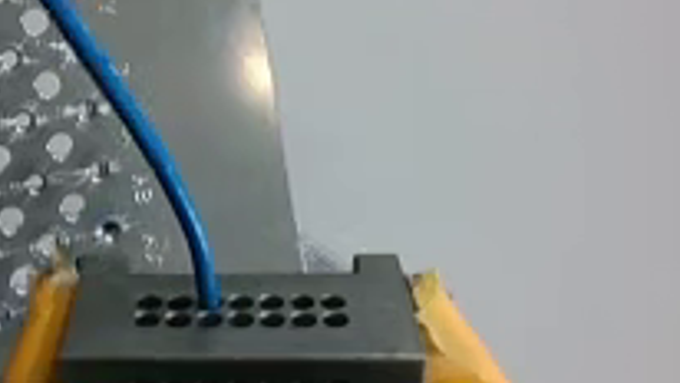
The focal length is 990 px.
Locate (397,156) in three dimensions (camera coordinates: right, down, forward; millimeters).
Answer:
(22, -13, 385)

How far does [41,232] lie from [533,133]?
0.20 m

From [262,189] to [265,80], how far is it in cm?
3.6

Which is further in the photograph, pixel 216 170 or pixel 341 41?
pixel 341 41

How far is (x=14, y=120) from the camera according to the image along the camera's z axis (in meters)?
0.30

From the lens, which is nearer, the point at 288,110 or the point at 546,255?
the point at 288,110

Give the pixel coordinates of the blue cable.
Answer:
(67, 28)

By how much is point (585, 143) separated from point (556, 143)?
0.52 inches

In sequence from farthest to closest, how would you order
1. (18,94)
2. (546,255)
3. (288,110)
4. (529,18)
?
(546,255) → (529,18) → (288,110) → (18,94)

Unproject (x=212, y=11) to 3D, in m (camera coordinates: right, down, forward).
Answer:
(-0.041, -0.058, 0.316)

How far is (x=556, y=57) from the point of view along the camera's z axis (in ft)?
1.31

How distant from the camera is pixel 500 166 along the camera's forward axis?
402 millimetres

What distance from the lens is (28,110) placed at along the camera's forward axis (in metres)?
0.30

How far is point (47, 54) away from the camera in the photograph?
299 mm

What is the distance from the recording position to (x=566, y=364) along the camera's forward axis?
428 mm

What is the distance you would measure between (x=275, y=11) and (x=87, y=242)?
0.11 metres

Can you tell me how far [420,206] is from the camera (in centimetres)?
39.3

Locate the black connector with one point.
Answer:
[242, 338]

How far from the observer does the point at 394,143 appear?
1.259 feet
